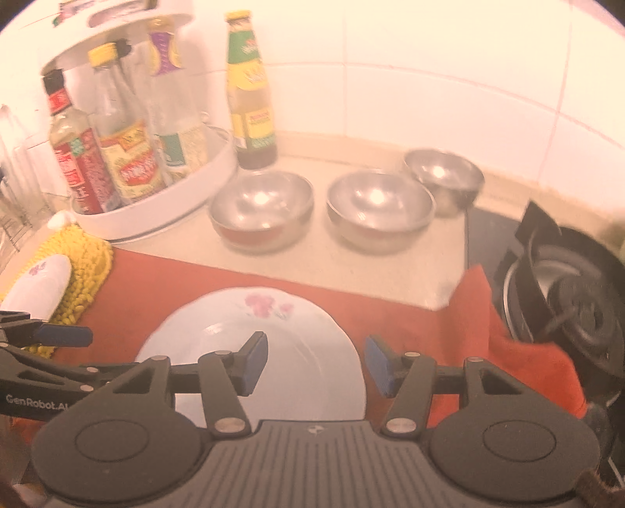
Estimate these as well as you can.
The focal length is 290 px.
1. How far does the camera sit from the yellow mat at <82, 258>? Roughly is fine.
0.30 meters or so.
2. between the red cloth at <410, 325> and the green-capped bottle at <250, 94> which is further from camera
I'd go with the green-capped bottle.
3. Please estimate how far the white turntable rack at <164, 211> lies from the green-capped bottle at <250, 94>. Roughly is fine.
The distance is about 0.21 meters.
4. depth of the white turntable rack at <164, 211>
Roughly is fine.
Looks like 0.33 meters.
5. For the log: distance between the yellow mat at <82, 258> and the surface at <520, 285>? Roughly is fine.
0.51 meters
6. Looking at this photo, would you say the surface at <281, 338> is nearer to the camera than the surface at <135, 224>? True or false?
true
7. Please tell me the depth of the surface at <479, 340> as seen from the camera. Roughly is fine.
Roughly 0.18 meters from the viewpoint.
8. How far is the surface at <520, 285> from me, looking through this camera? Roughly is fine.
Depth: 0.22 meters.
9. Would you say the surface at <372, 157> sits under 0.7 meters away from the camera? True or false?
true
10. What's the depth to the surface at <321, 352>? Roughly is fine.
It's about 0.21 meters away.
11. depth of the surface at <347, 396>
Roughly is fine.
The camera is 0.18 meters from the surface at <347, 396>.
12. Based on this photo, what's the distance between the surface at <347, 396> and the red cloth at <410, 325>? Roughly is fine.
About 0.09 meters apart.
